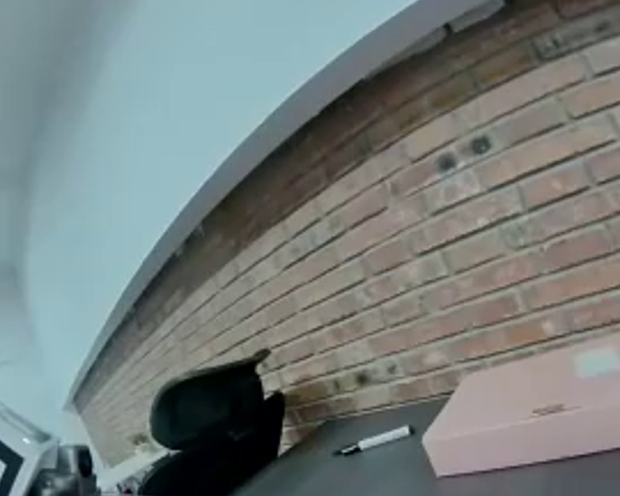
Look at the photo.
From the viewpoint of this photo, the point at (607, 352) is 33 cm away.
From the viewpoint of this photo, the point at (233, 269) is 107 cm away.
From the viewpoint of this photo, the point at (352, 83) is 70 cm away.
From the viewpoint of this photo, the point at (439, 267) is 64 cm away.
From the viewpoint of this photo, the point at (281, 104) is 71 cm away.
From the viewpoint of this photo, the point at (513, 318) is 54 cm away.
